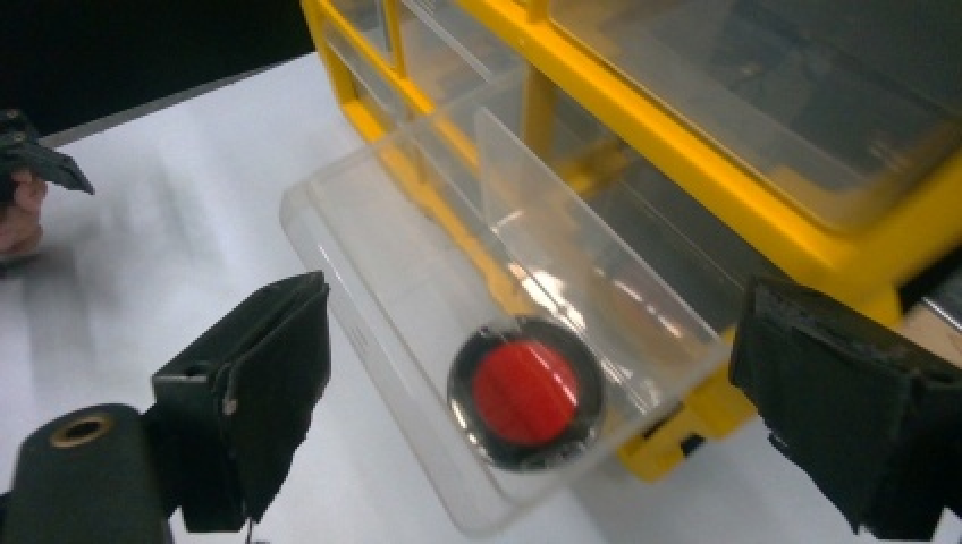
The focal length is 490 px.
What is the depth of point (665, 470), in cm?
25.4
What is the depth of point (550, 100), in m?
0.196
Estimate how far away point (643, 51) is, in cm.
14.1
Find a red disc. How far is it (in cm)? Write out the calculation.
Position in the image: (525, 379)
Edges: (487, 354), (562, 429)
Size in the image = √((562 − 487)² + (429 − 354)²) = 106 px
True size ≈ 4.0 cm
Distance from the camera = focal length × true size ÷ size in the image = 490 × 4.0 ÷ 106 = 18.5 cm
